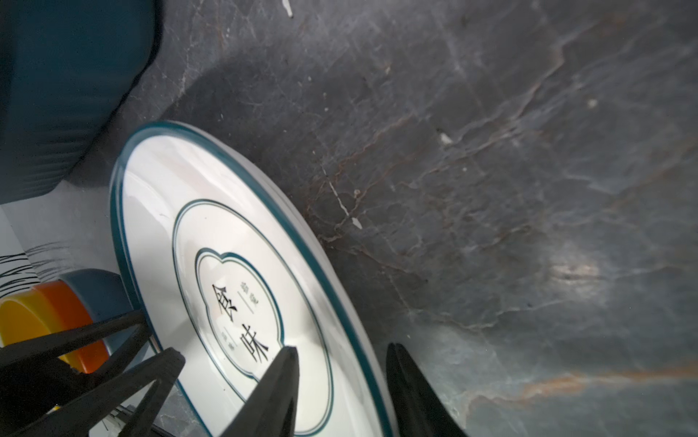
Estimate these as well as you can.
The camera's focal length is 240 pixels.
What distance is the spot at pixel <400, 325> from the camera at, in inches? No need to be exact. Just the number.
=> 5
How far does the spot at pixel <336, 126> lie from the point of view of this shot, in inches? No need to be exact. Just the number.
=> 4
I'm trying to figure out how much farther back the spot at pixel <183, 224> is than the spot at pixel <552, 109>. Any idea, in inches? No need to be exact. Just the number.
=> 3
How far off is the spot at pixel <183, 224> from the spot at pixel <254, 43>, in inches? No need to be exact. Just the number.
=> 4
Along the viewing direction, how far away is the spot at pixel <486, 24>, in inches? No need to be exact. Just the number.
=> 3
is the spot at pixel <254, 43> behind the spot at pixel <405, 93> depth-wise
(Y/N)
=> Y
